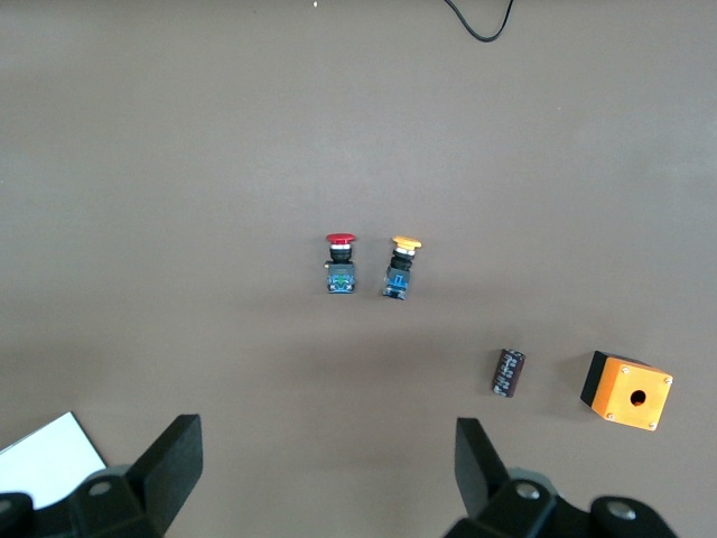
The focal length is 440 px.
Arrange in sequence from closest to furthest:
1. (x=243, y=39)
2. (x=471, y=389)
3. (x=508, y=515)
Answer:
(x=508, y=515) → (x=243, y=39) → (x=471, y=389)

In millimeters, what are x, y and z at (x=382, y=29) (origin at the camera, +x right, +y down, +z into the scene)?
(28, -316, 566)

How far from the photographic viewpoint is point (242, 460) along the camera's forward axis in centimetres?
63.7

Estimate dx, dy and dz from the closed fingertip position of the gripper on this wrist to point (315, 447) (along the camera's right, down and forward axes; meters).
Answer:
(-0.057, 0.200, 0.471)

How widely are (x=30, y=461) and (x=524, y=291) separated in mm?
675

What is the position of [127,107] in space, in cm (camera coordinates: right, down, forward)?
(-31.5, -22.0, 57.8)

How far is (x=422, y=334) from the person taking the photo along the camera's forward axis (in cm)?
61.5

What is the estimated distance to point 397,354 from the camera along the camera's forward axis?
2.028 feet

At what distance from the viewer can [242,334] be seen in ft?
2.017

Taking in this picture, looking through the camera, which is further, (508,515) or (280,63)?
(280,63)

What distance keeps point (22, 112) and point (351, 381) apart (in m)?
0.579

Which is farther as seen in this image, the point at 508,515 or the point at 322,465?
the point at 322,465

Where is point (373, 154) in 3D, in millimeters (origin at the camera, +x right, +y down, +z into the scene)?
(17, -157, 585)

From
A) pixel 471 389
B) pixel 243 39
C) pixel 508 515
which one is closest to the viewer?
pixel 508 515

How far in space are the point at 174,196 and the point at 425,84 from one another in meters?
0.371

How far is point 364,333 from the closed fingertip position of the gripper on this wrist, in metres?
0.452

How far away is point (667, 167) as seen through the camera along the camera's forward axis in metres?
0.586

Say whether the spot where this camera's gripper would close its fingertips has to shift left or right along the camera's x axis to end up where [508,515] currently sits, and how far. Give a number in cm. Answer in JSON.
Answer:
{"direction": "right", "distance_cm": 4.4}

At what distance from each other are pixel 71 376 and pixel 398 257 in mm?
501

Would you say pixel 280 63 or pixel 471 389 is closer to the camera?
pixel 280 63

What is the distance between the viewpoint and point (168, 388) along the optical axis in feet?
2.047

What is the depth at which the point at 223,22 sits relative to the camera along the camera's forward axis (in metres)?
0.564

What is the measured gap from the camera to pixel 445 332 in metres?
0.614

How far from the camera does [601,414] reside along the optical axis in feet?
1.877

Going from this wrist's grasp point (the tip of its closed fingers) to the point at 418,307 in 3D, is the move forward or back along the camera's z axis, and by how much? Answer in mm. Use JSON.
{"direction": "forward", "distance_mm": 447}

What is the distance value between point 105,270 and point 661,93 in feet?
2.615

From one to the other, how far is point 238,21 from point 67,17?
0.732 feet
